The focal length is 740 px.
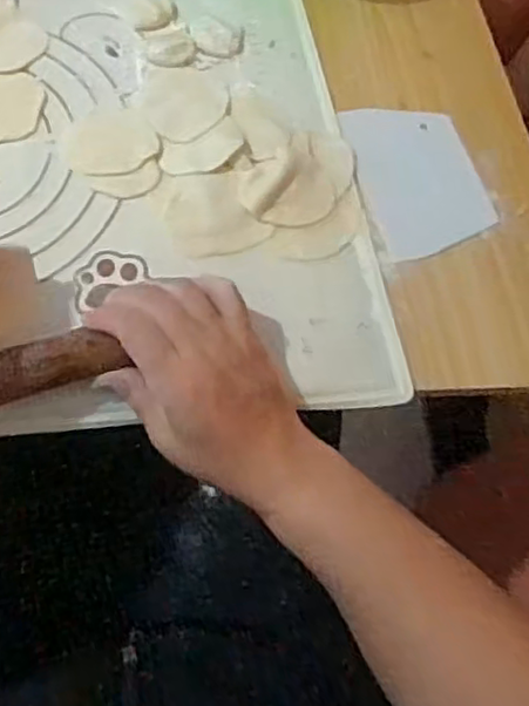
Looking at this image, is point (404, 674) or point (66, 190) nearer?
point (404, 674)

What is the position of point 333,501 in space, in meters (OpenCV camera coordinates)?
(0.031, 0.071, 0.424)

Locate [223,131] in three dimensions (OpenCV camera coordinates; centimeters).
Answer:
(-2.7, -15.2, 49.5)

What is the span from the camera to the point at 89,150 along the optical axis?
1.591 ft

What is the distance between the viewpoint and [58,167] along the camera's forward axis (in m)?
0.48

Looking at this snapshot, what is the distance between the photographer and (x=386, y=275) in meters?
0.49

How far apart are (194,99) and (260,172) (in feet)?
0.27

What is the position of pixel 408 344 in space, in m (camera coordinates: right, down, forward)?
(0.084, -0.010, 0.486)

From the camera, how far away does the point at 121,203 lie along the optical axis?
47.6 cm

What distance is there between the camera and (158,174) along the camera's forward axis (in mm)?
481

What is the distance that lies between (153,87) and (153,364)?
224 mm

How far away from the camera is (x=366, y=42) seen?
0.56 meters

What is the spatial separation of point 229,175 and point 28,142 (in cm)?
14.3

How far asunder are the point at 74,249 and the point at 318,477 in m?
0.20

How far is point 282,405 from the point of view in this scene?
435 millimetres

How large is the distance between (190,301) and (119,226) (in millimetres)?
97

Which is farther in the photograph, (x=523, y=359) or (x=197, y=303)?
(x=523, y=359)

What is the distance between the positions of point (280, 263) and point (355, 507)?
15.0 centimetres

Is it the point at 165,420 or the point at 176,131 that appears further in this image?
the point at 176,131

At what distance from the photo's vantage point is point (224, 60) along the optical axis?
527 millimetres

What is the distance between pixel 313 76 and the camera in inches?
21.03
